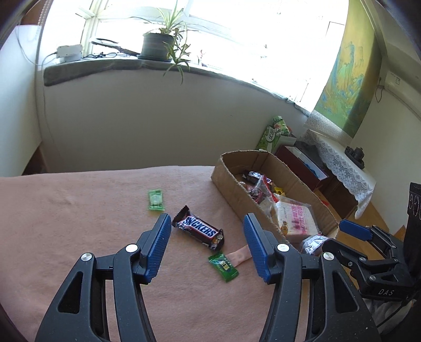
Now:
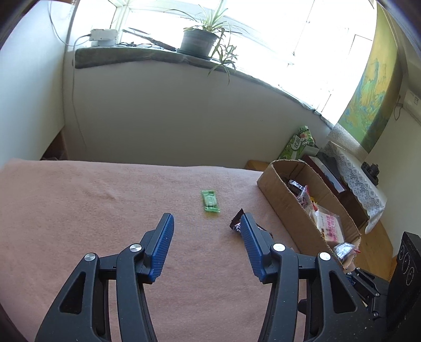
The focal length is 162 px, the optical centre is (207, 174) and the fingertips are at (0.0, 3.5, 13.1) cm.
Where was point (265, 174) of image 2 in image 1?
[216, 168]
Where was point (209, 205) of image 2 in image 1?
[154, 204]
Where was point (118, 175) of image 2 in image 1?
[76, 182]
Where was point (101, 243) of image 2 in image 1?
[59, 242]
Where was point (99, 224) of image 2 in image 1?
[58, 227]
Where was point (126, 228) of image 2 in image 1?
[79, 228]
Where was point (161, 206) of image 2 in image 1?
[109, 207]
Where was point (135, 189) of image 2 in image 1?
[88, 193]
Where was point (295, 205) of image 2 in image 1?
[245, 198]
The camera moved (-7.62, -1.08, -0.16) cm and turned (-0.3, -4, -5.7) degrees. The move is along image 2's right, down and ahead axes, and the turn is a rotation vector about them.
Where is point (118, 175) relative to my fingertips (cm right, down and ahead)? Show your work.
In image 1: (76, 182)
Lens distortion: too large to triangulate
Depth by eye ≈ 24.4 cm
Right of the camera ≈ -14.9 cm
Down from the camera ≈ 0.0 cm
Offset = (right, down, depth) - fingertips = (-14.9, 0.0, 24.4) - (0.0, 3.5, 13.1) = (-14.9, -3.5, 11.3) cm
Between the fingers? no
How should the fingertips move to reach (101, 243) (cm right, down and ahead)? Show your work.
In image 1: (59, 242)
Lens distortion: too large to triangulate
Depth by eye ≈ 15.8 cm
Right of the camera ≈ -13.4 cm
Down from the camera ≈ 8.6 cm
Offset = (right, down, depth) - fingertips = (-13.4, 8.6, 15.8) - (0.0, 3.5, 13.1) = (-13.4, 5.1, 2.7) cm
Between the fingers? no
